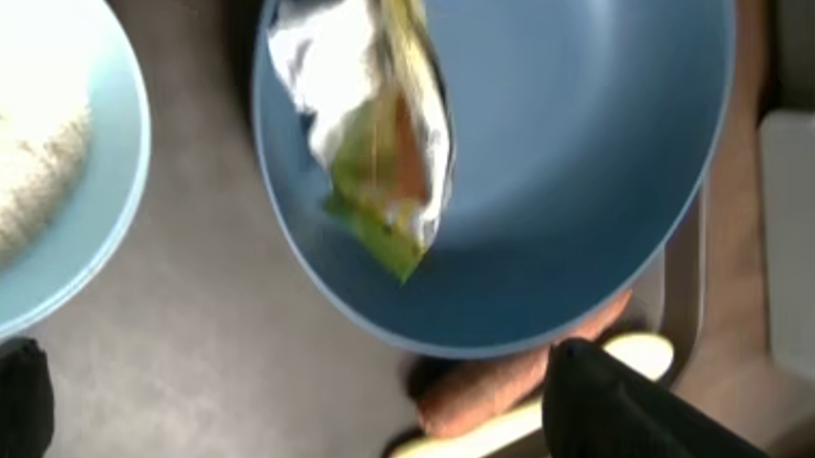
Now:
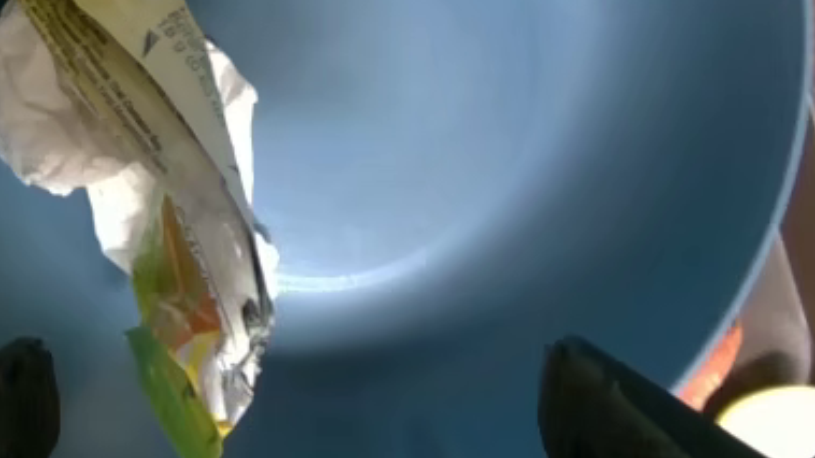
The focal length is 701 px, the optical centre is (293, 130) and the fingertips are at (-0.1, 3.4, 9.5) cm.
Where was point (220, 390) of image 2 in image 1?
[422, 229]
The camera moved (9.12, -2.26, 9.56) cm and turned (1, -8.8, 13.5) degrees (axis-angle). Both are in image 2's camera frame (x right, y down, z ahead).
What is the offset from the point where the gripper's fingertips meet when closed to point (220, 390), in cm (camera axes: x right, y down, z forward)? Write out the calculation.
Match in image 1: (422, 229)
Lens distortion: small
With the camera's turn undone = (422, 229) rotated by (-1, 8.8, -13.5) degrees = (559, 199)
Disparity in x = 559 − 220 = 339 px
Pixels from centre = 559 − 293 = 266 px
Depth = (focal length × move right − pixels from centre × move ahead) / disparity = (701 × 9.12 − 266 × 9.56) / 339 = (6393.12 − 2542.96) / 339 = 3850.16 / 339 = 11.4 cm
Right of the camera = (x − centre x) × depth / focal length = (220 − 293) × 11.4 / 701 = -1.2 cm
Down from the camera = (y − centre y) × depth / focal length = (390 − 130) × 11.4 / 701 = 4.2 cm
Offset = (right, down, depth) − fingertips = (-1.2, 4.2, 11.4) − (-0.1, 3.4, 9.5) = (-1.1, 0.8, 1.9) cm
Between the fingers? maybe
